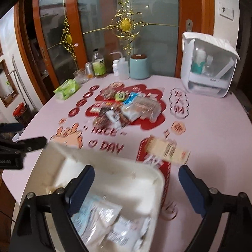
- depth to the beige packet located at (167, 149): 12.0in
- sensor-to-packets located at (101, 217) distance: 6.8in
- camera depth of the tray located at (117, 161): 9.1in
